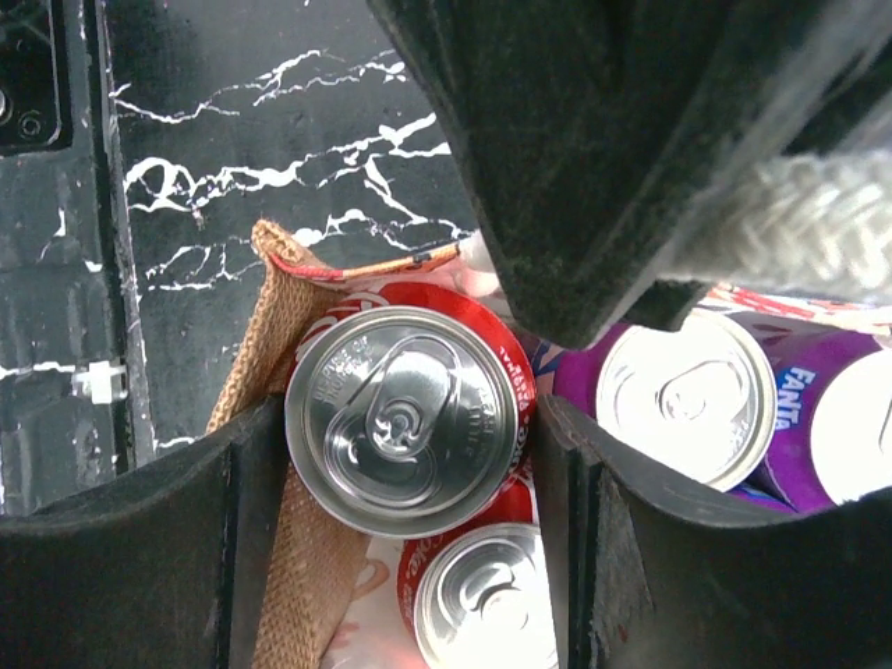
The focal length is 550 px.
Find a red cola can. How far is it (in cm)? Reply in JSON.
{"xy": [410, 400], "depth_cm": 12.6}
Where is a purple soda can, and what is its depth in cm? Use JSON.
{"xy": [828, 456], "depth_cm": 15.3}
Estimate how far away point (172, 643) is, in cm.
7.2
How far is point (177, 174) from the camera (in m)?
0.274
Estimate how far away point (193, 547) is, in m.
0.075
